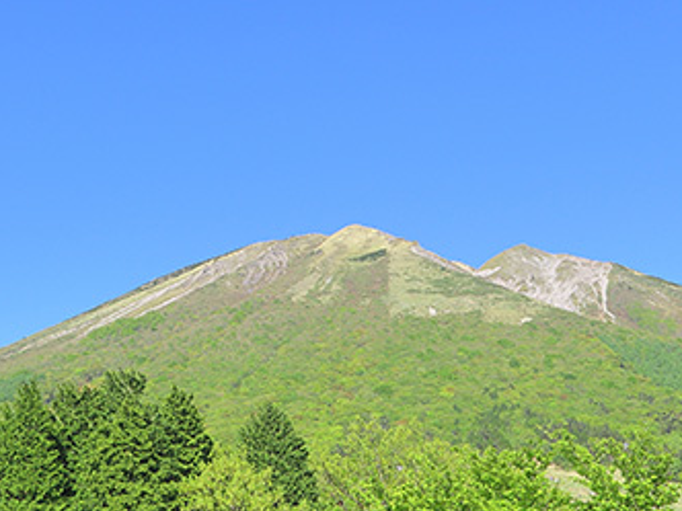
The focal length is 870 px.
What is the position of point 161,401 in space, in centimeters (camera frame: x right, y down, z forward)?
(-1457, 1188, 6949)

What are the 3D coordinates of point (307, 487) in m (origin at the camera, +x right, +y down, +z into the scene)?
(-2.49, 16.17, 61.08)

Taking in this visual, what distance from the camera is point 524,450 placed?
43721 mm

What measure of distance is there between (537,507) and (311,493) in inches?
939

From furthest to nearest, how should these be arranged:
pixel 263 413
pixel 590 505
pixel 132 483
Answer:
pixel 263 413 > pixel 132 483 > pixel 590 505

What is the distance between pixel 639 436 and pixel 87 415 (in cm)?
3455

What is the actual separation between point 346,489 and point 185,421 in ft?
36.5

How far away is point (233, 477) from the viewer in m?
49.1

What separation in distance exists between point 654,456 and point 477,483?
26.6 feet

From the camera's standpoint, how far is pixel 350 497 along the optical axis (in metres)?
52.1

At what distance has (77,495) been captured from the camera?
50478 millimetres

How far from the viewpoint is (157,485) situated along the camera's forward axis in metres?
49.1

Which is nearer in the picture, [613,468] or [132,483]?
[613,468]

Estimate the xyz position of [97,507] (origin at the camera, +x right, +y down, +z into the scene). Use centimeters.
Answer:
(-1365, 1421, 4791)

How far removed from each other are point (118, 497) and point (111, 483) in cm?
111

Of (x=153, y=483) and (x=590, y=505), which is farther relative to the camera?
(x=153, y=483)

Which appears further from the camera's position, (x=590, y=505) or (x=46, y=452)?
(x=46, y=452)

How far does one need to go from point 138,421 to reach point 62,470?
19.1 feet

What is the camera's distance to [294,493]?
196ft

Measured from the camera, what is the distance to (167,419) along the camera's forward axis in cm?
5606

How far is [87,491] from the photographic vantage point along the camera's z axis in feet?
161

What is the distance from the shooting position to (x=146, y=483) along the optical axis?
162 feet

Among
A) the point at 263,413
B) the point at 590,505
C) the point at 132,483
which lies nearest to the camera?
the point at 590,505
